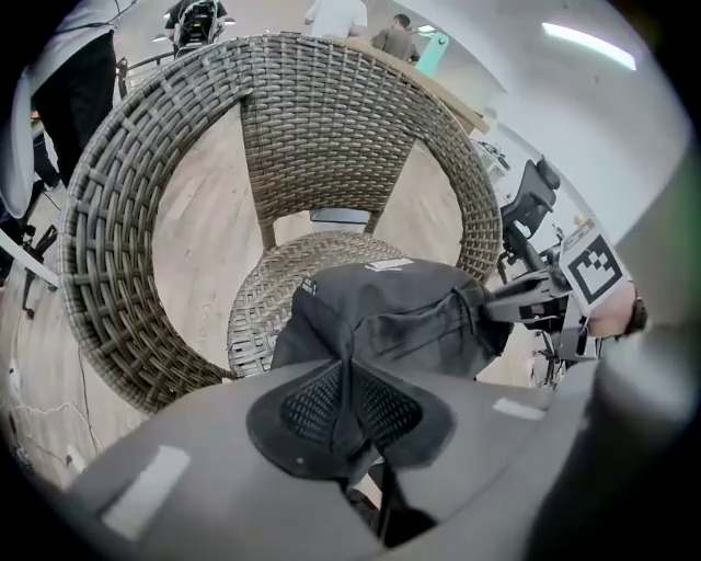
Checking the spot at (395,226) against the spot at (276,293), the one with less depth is the spot at (276,293).
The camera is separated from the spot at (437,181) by seventy-four inches.
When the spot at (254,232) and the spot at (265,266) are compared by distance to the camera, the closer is the spot at (265,266).
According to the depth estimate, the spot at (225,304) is twenty-two inches from the camera.
